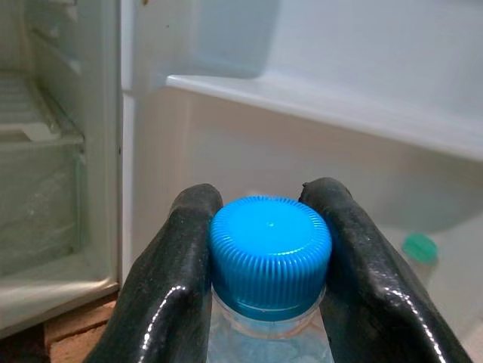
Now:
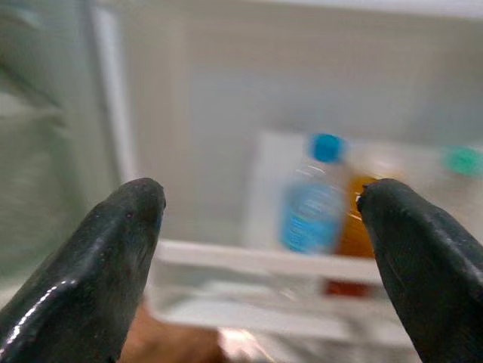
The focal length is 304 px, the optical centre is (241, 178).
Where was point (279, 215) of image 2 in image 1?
hidden
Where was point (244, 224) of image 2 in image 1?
hidden
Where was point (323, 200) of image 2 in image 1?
hidden
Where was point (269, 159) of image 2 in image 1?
hidden
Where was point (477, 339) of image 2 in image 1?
on the gripper
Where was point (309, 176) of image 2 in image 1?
hidden
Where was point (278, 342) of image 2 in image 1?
out of view
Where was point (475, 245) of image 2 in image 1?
on the gripper
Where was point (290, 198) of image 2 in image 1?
hidden
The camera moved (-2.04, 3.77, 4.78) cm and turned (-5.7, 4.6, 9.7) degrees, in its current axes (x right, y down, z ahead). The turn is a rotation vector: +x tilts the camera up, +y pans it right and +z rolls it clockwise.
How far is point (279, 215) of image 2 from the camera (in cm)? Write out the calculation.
Match in image 1: hidden, so can't triangulate
Depth ≈ 34.2 cm
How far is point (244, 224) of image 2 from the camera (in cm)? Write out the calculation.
Match in image 1: hidden, so can't triangulate
Depth ≈ 35.9 cm
